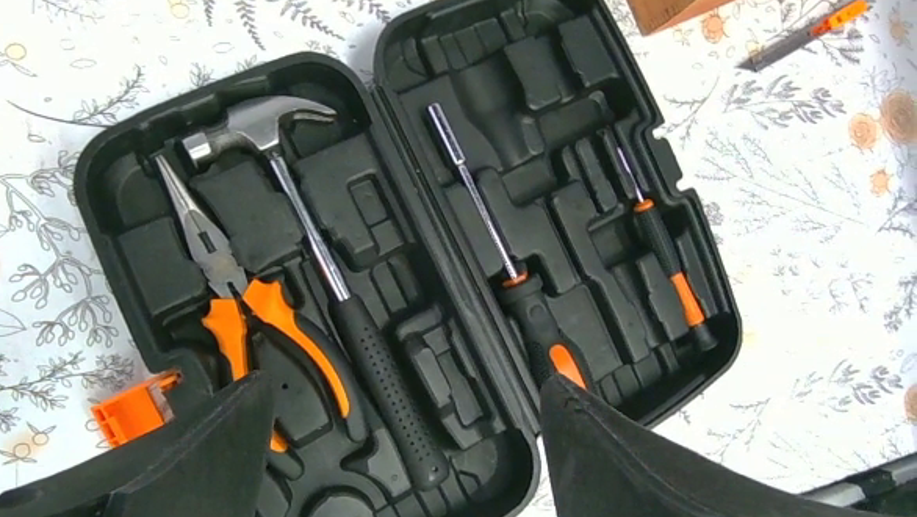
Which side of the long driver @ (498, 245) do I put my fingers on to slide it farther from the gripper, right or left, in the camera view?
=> left
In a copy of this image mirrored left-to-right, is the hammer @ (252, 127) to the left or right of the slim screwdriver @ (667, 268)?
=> right
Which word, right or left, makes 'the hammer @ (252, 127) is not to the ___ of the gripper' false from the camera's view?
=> left
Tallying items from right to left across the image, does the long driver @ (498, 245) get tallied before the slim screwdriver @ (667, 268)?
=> no
